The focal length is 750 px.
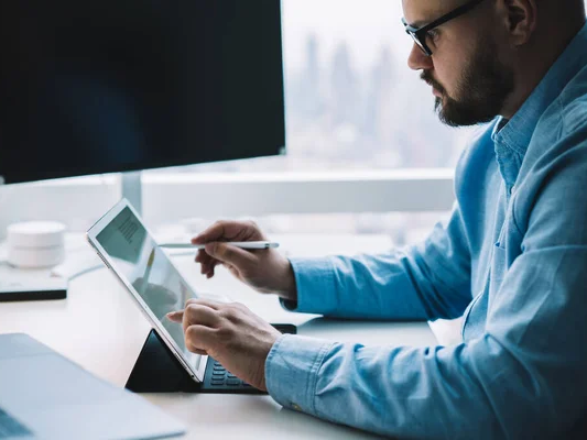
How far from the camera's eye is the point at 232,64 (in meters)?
1.47

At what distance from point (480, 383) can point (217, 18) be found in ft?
3.02

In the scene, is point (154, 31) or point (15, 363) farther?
point (154, 31)

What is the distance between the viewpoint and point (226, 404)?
35.7 inches

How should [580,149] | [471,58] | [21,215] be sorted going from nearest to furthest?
[580,149] < [471,58] < [21,215]

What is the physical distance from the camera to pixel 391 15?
2003mm

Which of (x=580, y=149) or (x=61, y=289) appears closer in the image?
(x=580, y=149)

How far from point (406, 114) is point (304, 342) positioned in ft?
4.28

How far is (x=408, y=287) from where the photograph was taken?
1.27 metres

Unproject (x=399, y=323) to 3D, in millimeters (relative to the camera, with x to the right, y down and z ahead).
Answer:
(174, 171, 1242)

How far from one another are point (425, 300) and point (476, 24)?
498mm

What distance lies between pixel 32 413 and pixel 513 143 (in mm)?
663

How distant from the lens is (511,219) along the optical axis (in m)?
0.88

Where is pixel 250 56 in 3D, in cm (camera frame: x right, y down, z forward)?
(-9, -32, 150)

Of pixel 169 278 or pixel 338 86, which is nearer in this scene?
pixel 169 278

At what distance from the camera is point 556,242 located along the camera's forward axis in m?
0.77

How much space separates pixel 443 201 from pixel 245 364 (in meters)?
1.17

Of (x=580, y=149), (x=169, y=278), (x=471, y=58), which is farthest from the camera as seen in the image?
(x=169, y=278)

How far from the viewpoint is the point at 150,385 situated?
3.13 feet

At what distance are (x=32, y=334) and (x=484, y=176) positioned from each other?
758mm

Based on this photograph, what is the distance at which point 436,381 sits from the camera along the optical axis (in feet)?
2.66

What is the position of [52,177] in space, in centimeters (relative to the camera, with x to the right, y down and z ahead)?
(-41, -7, 127)

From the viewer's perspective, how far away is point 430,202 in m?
1.96
